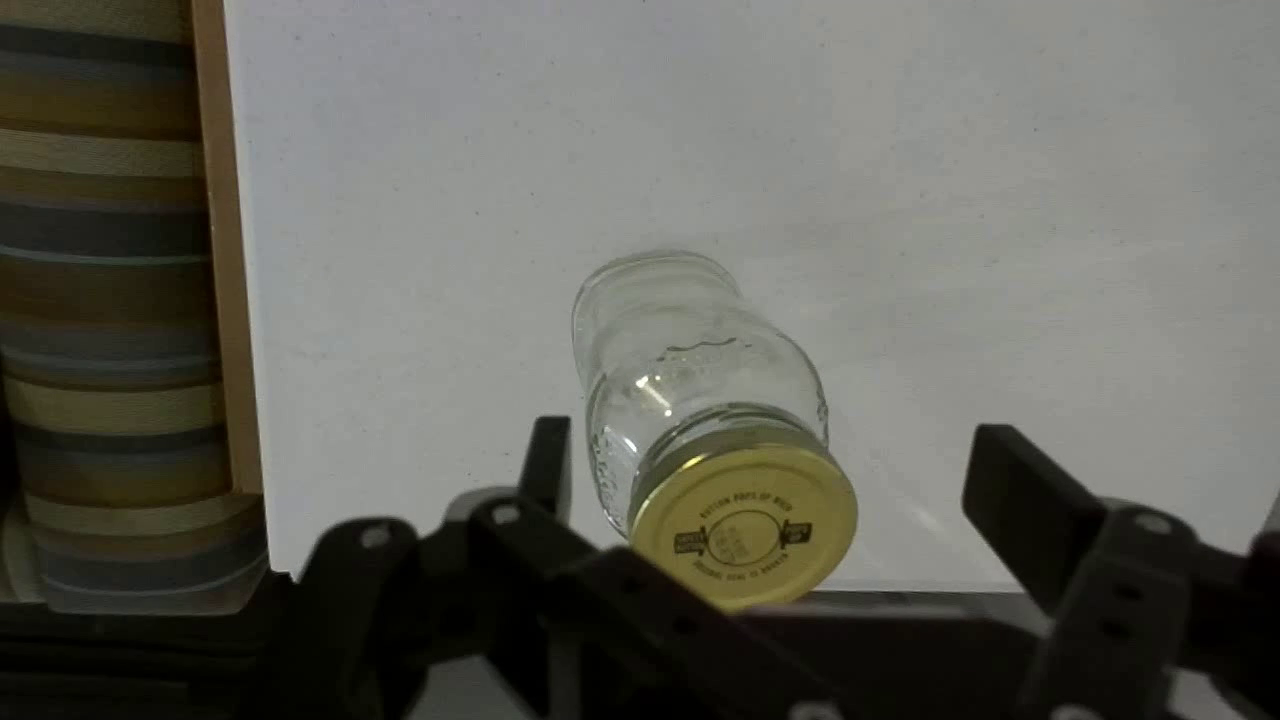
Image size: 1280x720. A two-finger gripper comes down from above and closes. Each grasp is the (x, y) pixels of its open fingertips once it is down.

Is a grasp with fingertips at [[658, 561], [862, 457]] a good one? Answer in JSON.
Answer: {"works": true}

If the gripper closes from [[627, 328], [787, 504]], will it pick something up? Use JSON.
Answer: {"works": false, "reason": "finger_hits_object"}

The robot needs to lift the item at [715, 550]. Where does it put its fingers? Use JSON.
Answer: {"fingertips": [[581, 518], [846, 406]]}

